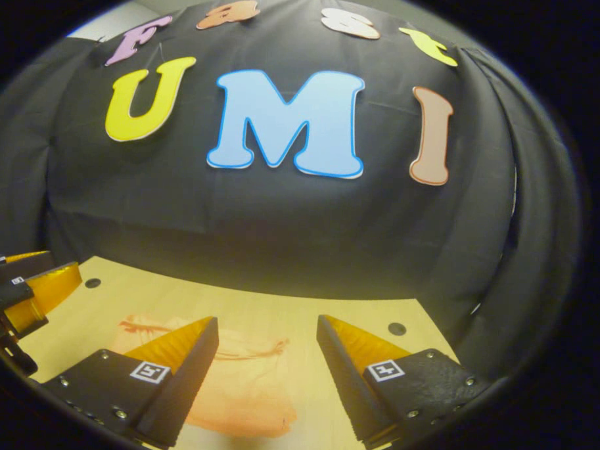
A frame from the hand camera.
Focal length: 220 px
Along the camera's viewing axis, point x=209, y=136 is 16.4 in out.
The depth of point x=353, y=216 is 19.0 in.
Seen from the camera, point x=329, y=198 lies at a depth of 18.4 in.
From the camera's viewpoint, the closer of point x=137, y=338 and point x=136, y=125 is point x=137, y=338.
